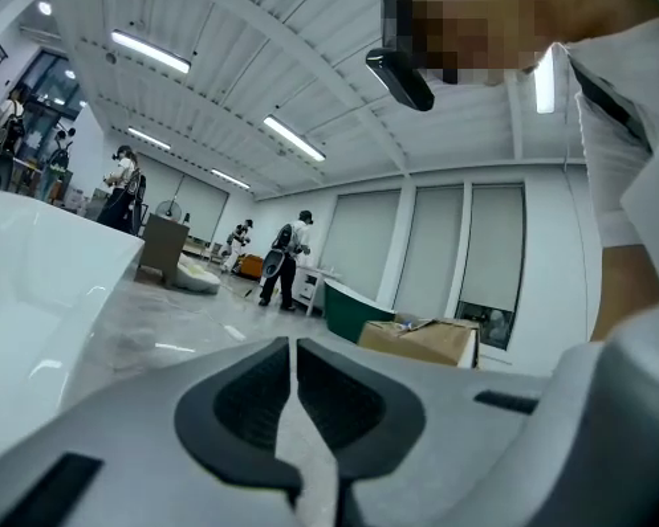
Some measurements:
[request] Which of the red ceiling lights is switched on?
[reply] None are red; the lit ceiling lights are white.
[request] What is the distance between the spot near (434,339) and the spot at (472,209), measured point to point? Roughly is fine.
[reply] 8 ft
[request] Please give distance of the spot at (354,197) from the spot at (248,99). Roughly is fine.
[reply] 9 ft
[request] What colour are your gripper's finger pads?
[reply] Black
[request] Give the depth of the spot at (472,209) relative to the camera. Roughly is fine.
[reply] 9 ft
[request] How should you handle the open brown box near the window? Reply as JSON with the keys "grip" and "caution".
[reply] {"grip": "Hold it by opposite sides, supporting it from underneath if it is heavy", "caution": "Keep it level so that nothing on top or inside falls out, and don't crush the sides"}
